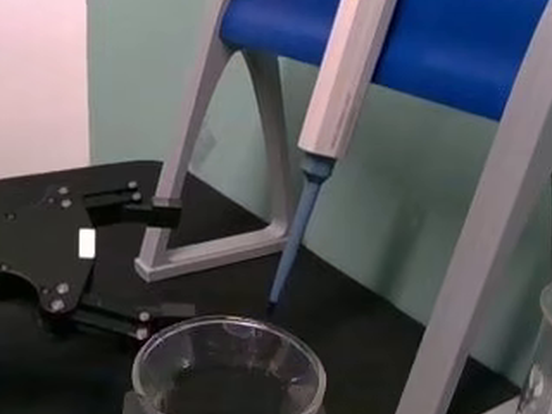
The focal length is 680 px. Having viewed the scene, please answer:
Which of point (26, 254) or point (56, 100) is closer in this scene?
point (26, 254)

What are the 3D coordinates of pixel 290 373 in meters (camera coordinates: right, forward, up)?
(0.003, 0.172, -0.042)

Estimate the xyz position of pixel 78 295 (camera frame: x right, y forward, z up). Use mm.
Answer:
(-95, 318, -43)

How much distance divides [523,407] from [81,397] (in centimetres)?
25.5

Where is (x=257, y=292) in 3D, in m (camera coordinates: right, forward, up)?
(-0.016, 0.571, -0.071)

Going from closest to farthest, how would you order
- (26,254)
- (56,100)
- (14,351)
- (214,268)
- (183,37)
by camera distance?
1. (26,254)
2. (14,351)
3. (214,268)
4. (183,37)
5. (56,100)

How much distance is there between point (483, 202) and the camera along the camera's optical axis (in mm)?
335

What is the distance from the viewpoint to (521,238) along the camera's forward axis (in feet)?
1.537

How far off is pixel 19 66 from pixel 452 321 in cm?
82.4

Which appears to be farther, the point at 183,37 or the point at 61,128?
the point at 61,128

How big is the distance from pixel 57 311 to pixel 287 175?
0.343 meters

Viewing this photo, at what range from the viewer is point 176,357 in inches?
6.77

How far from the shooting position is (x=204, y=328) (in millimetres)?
174

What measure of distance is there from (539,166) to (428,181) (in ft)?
0.653

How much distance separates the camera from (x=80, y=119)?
1.054m

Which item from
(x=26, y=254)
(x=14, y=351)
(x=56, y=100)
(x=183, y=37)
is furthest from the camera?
(x=56, y=100)

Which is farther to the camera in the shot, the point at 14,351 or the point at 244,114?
the point at 244,114

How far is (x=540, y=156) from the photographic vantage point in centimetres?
32.4

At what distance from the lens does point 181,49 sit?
786 mm

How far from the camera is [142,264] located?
57.1cm

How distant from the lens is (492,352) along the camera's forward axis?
50.2 centimetres

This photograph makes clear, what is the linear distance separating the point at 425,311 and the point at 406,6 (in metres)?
0.255

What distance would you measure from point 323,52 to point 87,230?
187mm
